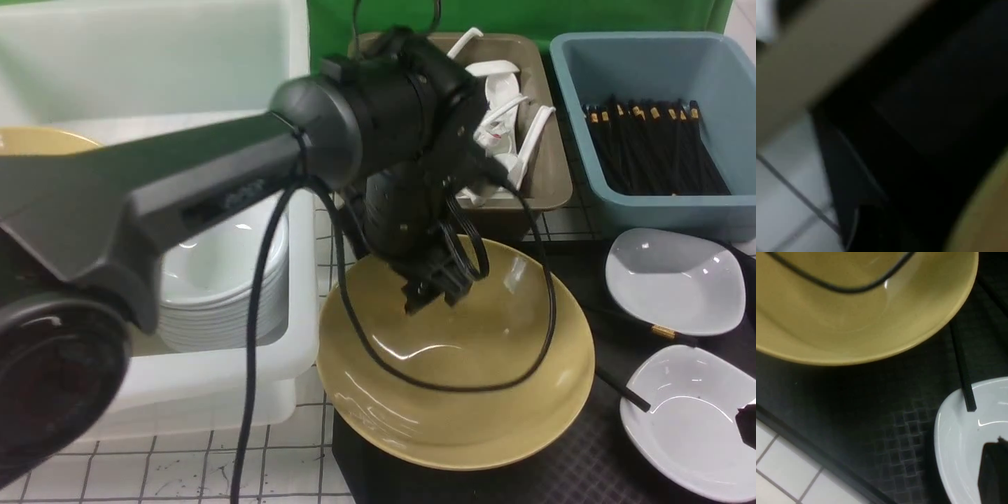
Please tell me the depth of point (960, 140) as seen from the camera. [cm]
17.4 cm
How far off is point (887, 105) from whoever took this picture in cm?
17.1 cm
Say the depth of point (932, 92). [cm]
16.9 cm
